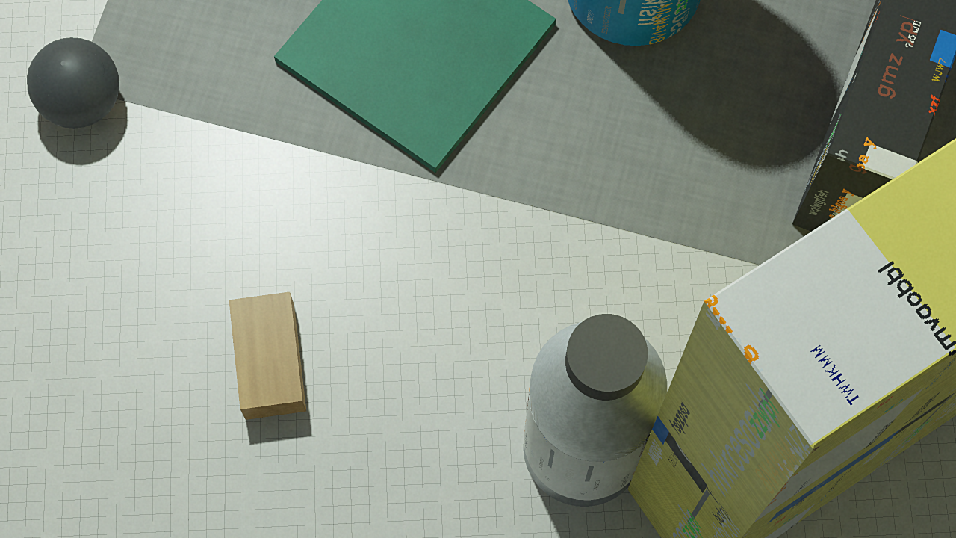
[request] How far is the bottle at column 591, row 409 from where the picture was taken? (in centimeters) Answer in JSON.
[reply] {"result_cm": 66.0}
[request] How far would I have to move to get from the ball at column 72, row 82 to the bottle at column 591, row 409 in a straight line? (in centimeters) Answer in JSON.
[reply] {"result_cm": 30.5}
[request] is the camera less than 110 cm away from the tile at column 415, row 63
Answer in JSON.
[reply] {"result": true}
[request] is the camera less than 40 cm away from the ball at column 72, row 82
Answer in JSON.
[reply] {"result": false}
